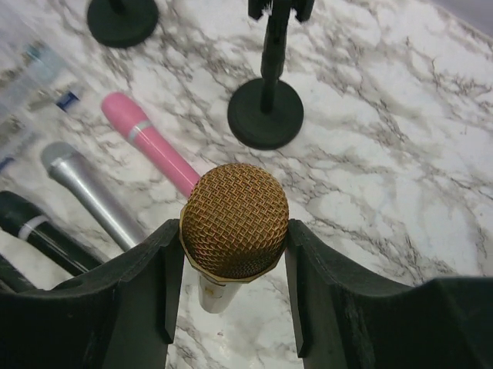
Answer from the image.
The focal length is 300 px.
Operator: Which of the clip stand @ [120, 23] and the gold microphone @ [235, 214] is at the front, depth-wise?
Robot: gold microphone
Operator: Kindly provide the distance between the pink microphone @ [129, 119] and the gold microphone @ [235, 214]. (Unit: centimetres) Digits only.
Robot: 33.3
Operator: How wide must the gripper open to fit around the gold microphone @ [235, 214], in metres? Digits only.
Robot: 0.045
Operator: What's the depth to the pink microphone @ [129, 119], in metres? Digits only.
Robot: 0.395
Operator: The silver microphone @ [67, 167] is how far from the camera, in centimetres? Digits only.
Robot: 37.7
